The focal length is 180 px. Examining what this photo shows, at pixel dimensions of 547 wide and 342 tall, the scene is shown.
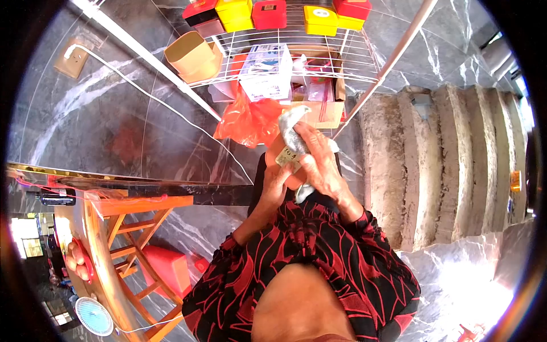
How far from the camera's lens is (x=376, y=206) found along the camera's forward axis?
39.10 inches

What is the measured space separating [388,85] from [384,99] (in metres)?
0.146

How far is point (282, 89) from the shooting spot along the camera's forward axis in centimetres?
50.0

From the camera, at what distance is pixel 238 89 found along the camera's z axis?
0.482 m

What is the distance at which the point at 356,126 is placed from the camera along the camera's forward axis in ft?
3.814

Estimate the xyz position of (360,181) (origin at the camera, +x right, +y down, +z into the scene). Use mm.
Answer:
(613, 67, 1120)

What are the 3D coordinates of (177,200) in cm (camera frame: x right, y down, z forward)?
(-61.3, 18.2, 99.1)

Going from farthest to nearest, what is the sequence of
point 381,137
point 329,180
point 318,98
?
1. point 381,137
2. point 318,98
3. point 329,180

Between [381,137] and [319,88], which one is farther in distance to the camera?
[381,137]

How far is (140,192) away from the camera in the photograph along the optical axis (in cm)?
128.5

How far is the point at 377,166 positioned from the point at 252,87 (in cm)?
96.5

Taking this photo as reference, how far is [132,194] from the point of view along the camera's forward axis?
1328mm

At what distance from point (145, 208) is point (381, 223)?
145.4 centimetres

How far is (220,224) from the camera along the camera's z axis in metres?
1.163

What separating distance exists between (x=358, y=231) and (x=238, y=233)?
284 millimetres

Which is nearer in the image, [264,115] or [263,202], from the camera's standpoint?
[263,202]

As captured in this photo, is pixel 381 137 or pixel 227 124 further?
pixel 381 137

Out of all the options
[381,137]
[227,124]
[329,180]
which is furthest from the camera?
[381,137]

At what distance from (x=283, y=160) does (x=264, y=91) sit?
0.272 meters

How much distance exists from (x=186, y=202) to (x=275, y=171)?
40.39 inches

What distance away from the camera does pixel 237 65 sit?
48.1 centimetres

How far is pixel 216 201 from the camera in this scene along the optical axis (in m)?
1.237

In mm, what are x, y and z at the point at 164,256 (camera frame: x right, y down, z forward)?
(-869, 683, 1084)
